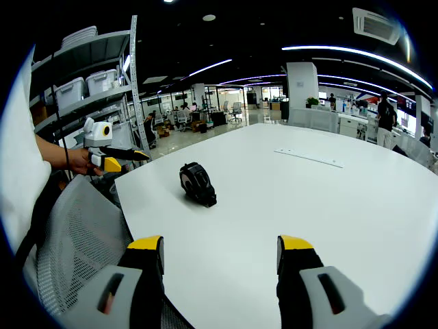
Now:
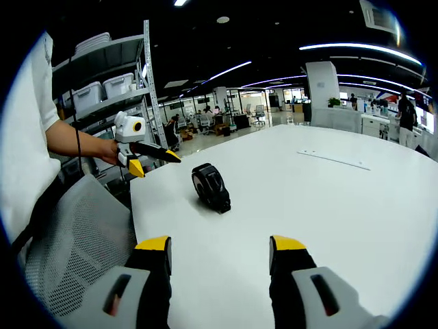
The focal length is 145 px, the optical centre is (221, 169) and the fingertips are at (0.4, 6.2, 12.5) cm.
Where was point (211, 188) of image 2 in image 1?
[199, 184]
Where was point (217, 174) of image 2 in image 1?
[203, 172]
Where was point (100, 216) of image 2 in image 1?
[93, 217]
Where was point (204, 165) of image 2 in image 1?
[192, 164]
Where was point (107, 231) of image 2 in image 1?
[103, 230]
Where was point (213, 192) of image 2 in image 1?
[201, 188]
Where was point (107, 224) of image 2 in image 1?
[101, 223]
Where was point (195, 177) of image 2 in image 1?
[183, 175]
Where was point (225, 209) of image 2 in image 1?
[212, 203]
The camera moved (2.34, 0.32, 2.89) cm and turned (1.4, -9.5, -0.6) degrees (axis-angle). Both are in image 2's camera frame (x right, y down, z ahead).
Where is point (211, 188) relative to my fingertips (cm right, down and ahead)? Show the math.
In image 1: (199, 184)
Lens distortion: small
Without the rotation = (199, 184) rotated by (-1.4, 9.5, 0.6) degrees = (223, 187)
Shift in x = 223 - 211 = 12 px
Pixels from centre = 223 - 221 = 2 px
Depth = (focal length * move right - pixels from centre * move ahead) / shift = (145 * 2.34 - 2 * 2.89) / 12 = (339.3 - 5.78) / 12 = 333.52 / 12 = 27.8 cm
Right of the camera = (x - centre x) * depth / focal length = (211 - 221) * 27.8 / 145 = -1.9 cm
Down from the camera = (y - centre y) * depth / focal length = (188 - 169) * 27.8 / 145 = 3.6 cm
Offset = (right, down, depth) - fingertips = (-1.9, 3.6, 27.8) - (0.4, 6.2, 12.5) = (-2.3, -2.6, 15.3) cm
Would the fingertips close on that exact spot? no
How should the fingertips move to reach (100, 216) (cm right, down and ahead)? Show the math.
In image 1: (93, 217)
Lens distortion: large, but it mostly cancels out here
Without the rotation = (93, 217) rotated by (-1.4, 9.5, 0.6) degrees = (129, 214)
Shift in x = 129 - 100 = 29 px
Pixels from centre = 129 - 221 = -92 px
Depth = (focal length * move right - pixels from centre * move ahead) / shift = (145 * 2.34 - (-92) * 2.89) / 29 = (339.3 - (-265.88)) / 29 = 605.18 / 29 = 20.9 cm
Right of the camera ~ -24.7 cm
Down from the camera ~ 9.8 cm
Offset = (right, down, depth) - fingertips = (-24.7, 9.8, 20.9) - (0.4, 6.2, 12.5) = (-25.1, 3.6, 8.4) cm
Would the fingertips close on that exact spot? no
